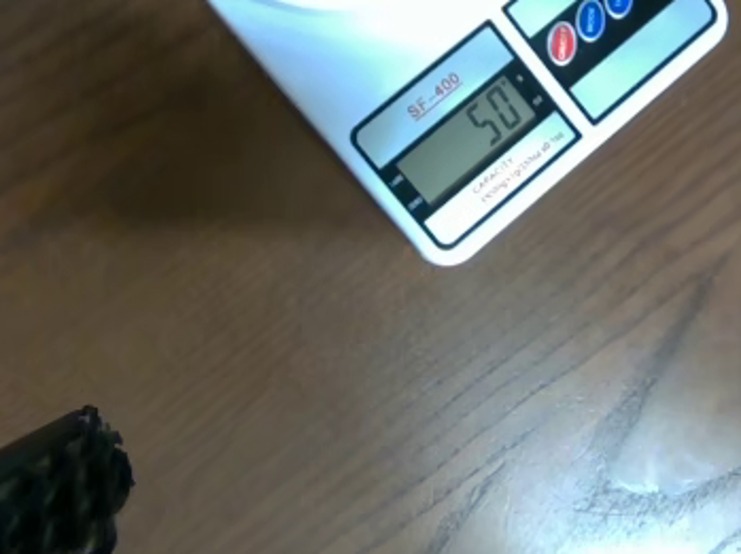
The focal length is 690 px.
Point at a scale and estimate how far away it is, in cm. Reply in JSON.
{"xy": [468, 60], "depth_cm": 25.1}
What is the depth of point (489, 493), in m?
0.257
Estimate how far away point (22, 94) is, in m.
0.259
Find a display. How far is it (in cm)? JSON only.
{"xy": [487, 122], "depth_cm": 25.2}
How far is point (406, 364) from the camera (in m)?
0.260
